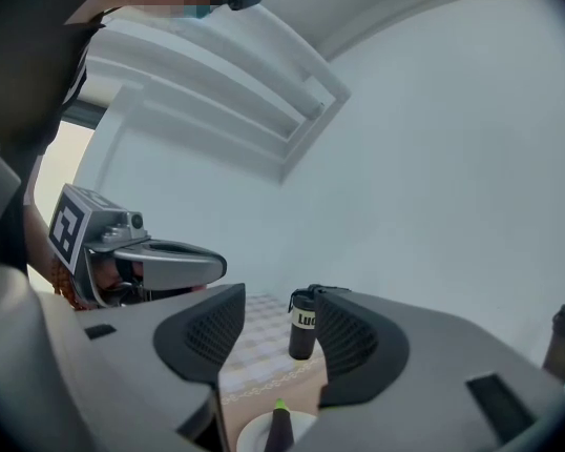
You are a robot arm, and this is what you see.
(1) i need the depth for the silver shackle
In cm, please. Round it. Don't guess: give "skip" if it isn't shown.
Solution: skip
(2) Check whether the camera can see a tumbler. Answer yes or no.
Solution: Yes.
